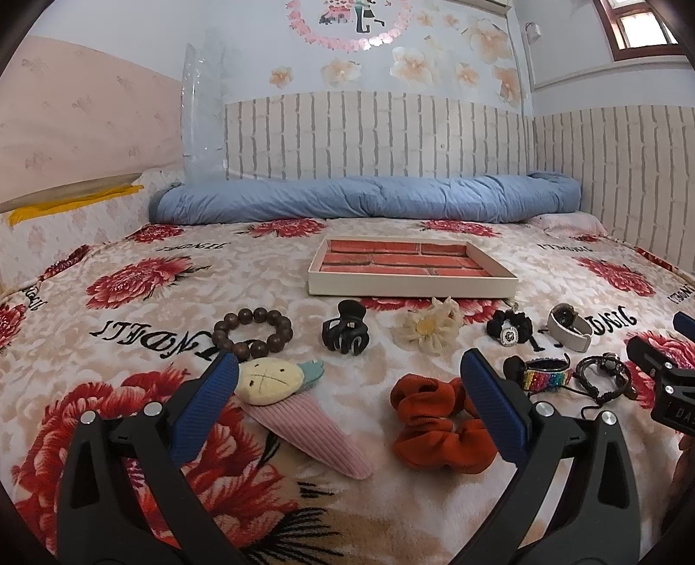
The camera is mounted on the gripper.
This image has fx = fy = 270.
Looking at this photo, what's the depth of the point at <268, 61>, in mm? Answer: Estimated at 1061mm.
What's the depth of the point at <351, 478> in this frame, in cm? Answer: Depth: 13.7cm.
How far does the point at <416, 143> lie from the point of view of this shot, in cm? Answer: The point at <416, 143> sits about 126.9cm away.
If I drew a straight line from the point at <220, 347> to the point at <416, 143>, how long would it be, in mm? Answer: Estimated: 1385mm.
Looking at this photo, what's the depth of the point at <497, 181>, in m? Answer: Roughly 0.997m.
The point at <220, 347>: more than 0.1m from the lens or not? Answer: Yes
